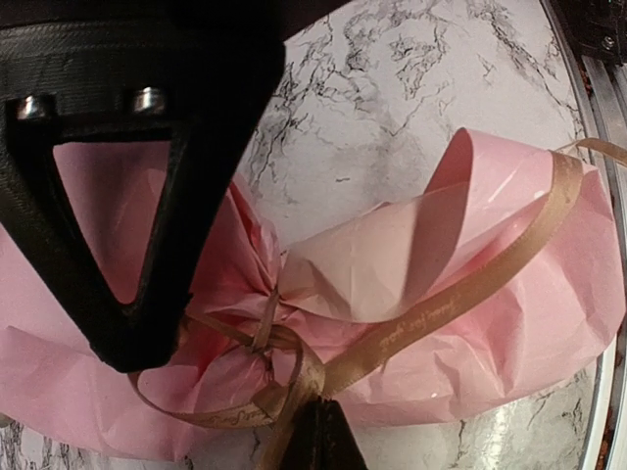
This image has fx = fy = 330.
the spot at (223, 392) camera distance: 11.3 centimeters
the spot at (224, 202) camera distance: 11.9 centimeters
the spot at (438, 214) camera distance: 8.3 centimeters
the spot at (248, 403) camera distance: 11.0 centimeters
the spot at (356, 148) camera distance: 18.9 centimeters
